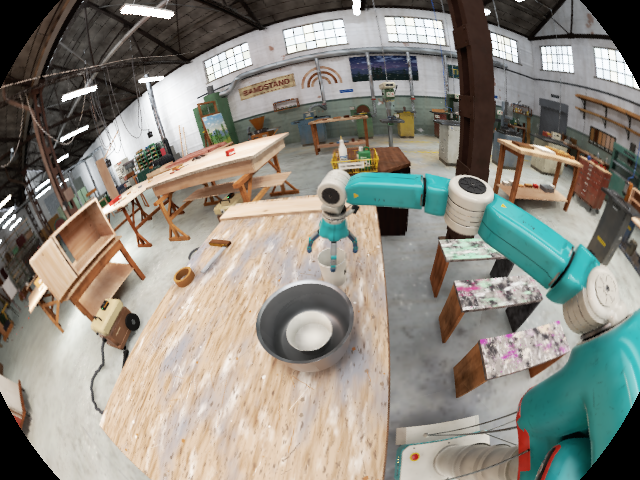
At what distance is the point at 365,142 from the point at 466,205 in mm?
5400

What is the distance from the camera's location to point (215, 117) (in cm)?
509.2

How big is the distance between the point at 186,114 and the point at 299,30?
5806 millimetres

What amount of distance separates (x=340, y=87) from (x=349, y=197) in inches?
295.25

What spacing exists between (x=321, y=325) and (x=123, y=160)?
48.157 ft

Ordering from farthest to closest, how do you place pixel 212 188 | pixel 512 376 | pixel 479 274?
pixel 212 188, pixel 479 274, pixel 512 376

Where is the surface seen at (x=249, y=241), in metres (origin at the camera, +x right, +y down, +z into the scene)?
(-0.337, 0.007, 0.982)

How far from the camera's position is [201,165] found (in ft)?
8.13

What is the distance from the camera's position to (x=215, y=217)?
333.6 centimetres

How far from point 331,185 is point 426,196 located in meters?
0.19

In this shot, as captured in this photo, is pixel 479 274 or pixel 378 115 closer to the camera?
pixel 479 274

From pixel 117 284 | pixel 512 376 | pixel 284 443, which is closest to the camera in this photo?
pixel 284 443

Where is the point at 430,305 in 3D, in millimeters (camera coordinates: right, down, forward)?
(855, 507, 1446)

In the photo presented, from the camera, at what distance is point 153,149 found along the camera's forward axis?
26.371ft

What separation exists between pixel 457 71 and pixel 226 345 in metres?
8.91

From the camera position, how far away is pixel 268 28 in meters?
4.65

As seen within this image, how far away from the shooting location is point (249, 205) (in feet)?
4.17

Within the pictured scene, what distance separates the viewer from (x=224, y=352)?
53.2 cm

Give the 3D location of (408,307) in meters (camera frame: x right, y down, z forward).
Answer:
(0.677, 0.516, 1.481)

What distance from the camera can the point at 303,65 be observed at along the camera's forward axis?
18.203 feet

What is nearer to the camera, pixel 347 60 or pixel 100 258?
pixel 100 258

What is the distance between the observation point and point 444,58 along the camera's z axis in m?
4.35

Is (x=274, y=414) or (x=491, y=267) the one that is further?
(x=491, y=267)
